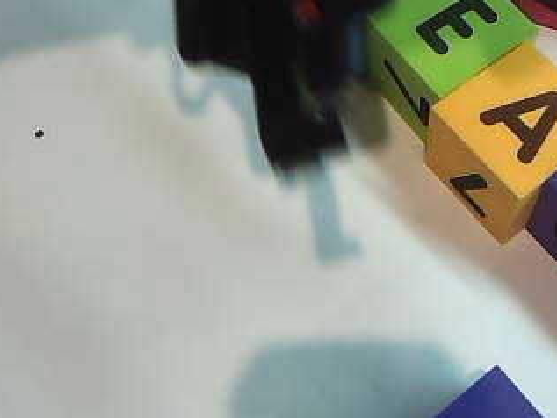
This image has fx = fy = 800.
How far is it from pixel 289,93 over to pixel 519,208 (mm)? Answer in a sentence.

As the crow flies, pixel 289,93 to pixel 519,208 is 159 mm.

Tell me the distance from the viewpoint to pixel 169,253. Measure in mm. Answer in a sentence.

The distance from the camera to pixel 169,253 comes out to 350 mm.

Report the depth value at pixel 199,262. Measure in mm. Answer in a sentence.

The z-distance from the camera to pixel 199,262 is 347 mm.

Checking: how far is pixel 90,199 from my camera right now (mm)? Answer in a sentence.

Pixel 90,199 has a depth from the camera of 364 mm.

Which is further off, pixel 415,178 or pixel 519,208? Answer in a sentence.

Of pixel 415,178 and pixel 519,208, the more remote from the camera is pixel 415,178.

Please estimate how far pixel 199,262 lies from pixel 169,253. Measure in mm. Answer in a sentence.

The Euclidean distance from pixel 199,262 to pixel 169,253 measures 14 mm.

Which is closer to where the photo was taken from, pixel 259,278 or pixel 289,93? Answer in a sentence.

In this photo, of pixel 259,278 and pixel 289,93, the one closer to the camera is pixel 289,93.

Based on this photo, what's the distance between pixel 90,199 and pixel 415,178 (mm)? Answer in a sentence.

The straight-line distance between pixel 90,199 and pixel 415,178 is 145 mm.

